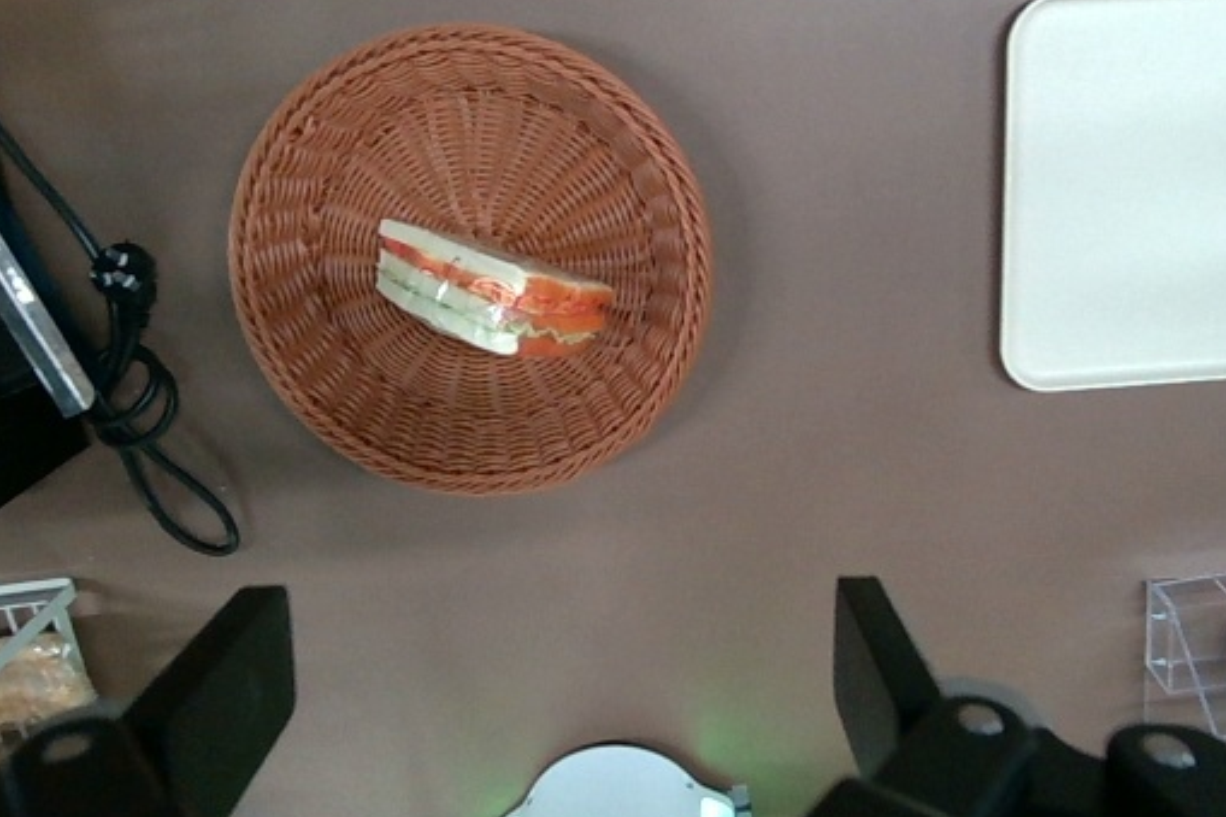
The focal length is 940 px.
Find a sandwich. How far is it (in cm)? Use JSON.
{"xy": [494, 290], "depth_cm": 51.0}
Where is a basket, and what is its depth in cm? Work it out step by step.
Position in the image: (487, 128)
Edge pixels: (230, 260), (711, 260)
Apparent size = 711 − 230 = 481 px
True size ≈ 29.1 cm
Distance from the camera = focal length × true size ÷ apparent size = 940 × 29.1 ÷ 481 = 56.9 cm
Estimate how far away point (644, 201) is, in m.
0.598
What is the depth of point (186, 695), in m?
0.111
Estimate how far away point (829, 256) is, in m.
0.628
